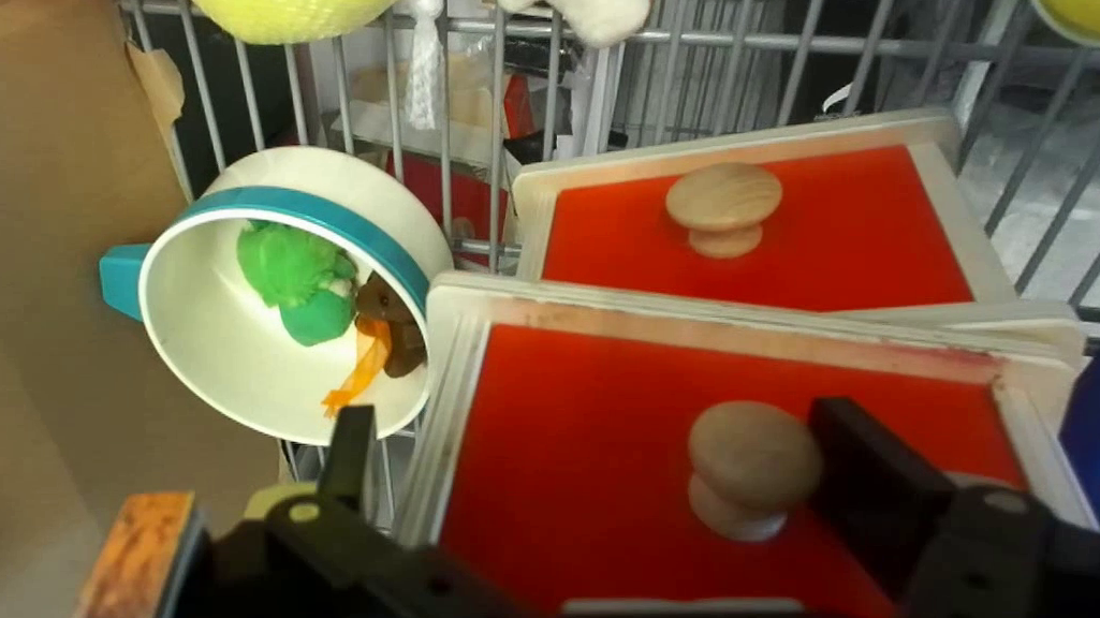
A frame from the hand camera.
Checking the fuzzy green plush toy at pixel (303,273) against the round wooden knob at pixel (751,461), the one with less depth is the round wooden knob.
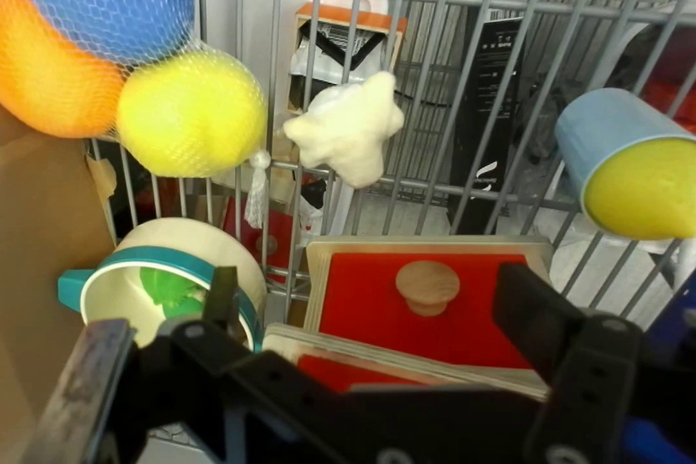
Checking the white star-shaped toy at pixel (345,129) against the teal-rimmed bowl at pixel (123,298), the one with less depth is the white star-shaped toy.
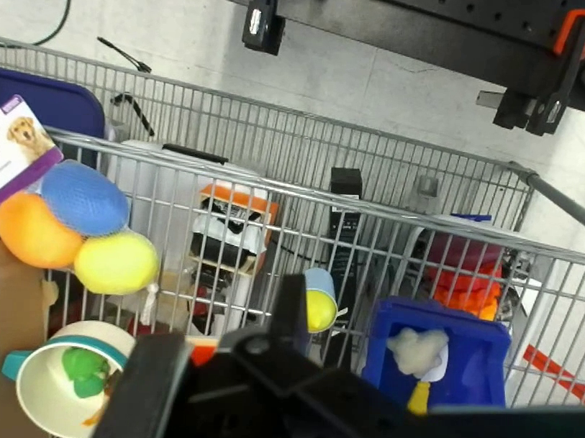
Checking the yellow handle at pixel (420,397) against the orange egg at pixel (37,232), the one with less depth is the orange egg.
